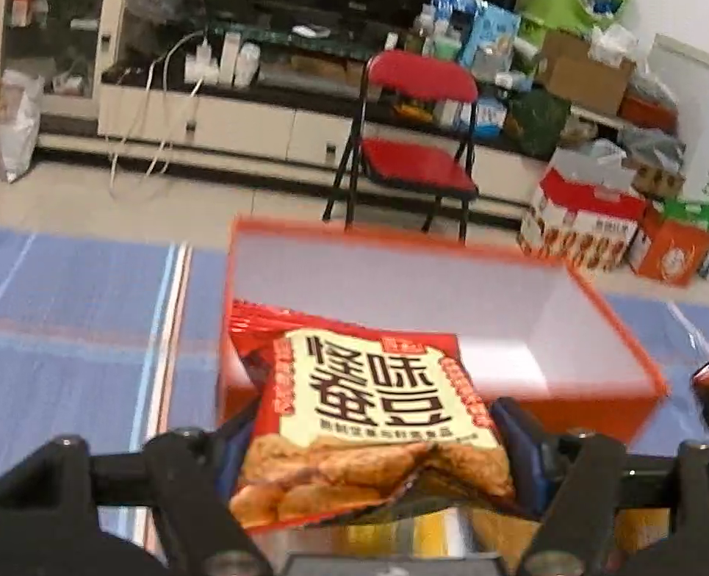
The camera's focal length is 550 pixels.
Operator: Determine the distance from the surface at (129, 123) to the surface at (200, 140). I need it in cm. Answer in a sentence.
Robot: The actual distance between the surface at (129, 123) and the surface at (200, 140) is close to 21.7 cm.
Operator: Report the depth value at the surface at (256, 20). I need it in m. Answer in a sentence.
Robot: The distance between the lens and the surface at (256, 20) is 1.454 m.
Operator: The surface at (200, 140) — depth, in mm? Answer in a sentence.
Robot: The camera is separated from the surface at (200, 140) by 1455 mm.
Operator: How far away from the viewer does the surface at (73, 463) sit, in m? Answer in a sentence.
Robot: The surface at (73, 463) is at a depth of 0.084 m.
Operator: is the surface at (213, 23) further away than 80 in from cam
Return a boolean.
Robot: false
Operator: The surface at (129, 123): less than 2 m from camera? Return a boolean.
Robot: true
